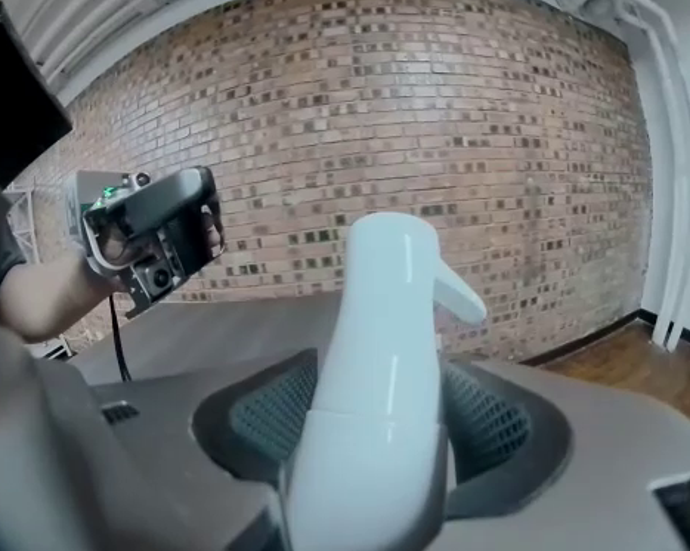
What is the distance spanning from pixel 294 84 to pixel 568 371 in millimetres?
2319

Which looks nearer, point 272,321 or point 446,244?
point 272,321

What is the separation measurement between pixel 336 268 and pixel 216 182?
0.711m

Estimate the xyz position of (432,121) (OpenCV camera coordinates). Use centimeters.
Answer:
(36.7, -66.3, 77.3)

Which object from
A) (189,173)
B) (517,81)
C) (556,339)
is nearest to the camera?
(189,173)

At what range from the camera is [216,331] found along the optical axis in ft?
2.505

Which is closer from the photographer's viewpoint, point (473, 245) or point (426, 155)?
point (426, 155)

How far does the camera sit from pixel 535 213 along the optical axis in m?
0.840

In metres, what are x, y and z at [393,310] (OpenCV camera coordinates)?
(0.023, 0.017, 0.106)

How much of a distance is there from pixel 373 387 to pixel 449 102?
1.122m

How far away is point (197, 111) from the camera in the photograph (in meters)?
0.851

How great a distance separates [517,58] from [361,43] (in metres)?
0.822

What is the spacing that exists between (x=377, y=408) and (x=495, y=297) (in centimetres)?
118.8

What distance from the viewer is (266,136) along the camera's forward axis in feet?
2.842

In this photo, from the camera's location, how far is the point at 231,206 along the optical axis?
3.223ft

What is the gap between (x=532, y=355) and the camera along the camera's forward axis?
1.101 metres

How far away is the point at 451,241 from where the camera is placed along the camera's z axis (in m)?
0.932

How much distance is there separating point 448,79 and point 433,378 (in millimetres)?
1176

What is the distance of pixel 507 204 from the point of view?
0.847 m

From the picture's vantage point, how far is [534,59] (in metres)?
0.568

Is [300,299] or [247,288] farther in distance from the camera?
[247,288]

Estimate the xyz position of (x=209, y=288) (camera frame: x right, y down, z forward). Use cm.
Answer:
(-72.8, 8.6, 113.5)

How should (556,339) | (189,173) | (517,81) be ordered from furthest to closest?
(556,339)
(517,81)
(189,173)
